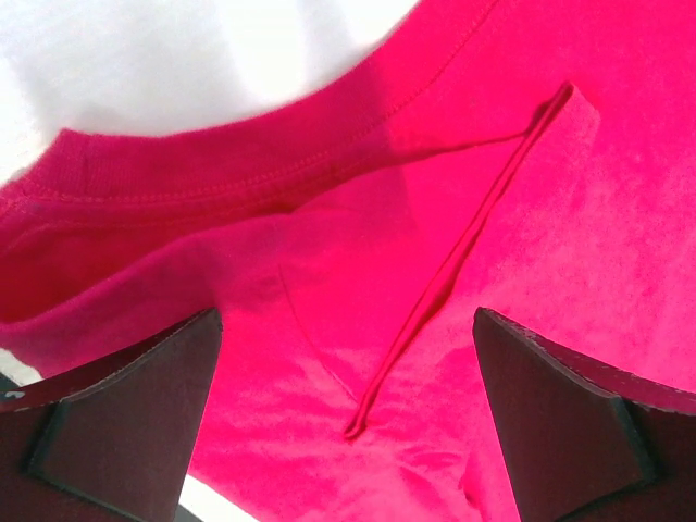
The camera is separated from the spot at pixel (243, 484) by 7.5 inches.
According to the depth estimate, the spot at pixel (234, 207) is 5.5 inches from the camera.
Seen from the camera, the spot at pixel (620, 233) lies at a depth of 8.8 inches.
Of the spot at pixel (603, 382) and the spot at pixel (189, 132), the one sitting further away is the spot at pixel (189, 132).
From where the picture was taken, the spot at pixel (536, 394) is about 3.9 inches away.
